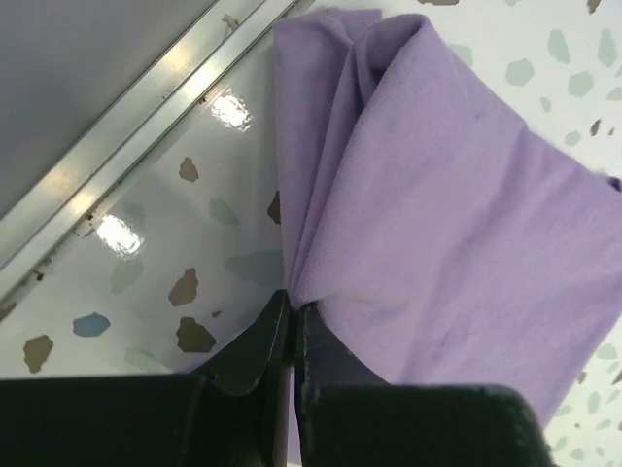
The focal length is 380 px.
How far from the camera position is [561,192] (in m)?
0.23

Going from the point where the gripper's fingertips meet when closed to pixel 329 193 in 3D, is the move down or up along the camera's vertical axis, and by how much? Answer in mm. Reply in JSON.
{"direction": "up", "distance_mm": 41}

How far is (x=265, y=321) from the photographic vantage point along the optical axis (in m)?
0.11

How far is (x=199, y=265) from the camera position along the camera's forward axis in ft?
0.61

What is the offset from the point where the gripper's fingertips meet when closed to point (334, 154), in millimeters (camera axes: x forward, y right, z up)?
(2, 15, 57)

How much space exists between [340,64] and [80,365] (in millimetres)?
185

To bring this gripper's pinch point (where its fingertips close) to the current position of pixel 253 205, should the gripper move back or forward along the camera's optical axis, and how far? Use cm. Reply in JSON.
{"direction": "forward", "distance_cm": 4.0}

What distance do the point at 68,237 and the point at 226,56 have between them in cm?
10.8

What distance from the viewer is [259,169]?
185mm

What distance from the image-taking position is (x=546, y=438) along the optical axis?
0.943 ft

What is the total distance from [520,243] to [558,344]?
89 millimetres

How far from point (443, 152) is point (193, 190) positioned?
0.12m

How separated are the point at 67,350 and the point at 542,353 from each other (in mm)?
286

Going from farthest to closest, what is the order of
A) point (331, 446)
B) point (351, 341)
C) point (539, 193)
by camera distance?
point (539, 193), point (351, 341), point (331, 446)

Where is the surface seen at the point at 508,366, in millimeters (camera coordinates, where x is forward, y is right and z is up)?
(252, 129, -87)

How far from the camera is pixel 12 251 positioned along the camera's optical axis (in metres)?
0.16

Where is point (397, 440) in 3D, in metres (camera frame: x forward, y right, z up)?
(0.030, 0.006, -0.016)

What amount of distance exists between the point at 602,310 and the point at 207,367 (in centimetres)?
29.1

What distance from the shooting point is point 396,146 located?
150mm

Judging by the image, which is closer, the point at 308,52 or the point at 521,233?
the point at 308,52

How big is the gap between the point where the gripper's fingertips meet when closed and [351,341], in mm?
45

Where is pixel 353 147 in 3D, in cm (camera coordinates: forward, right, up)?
(13.8, 1.3, 3.2)

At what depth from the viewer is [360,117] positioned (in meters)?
0.14

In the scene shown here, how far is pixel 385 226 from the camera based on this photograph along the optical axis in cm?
16.1

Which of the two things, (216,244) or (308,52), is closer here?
(308,52)

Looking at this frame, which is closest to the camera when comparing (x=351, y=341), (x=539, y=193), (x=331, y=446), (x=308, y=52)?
(x=331, y=446)
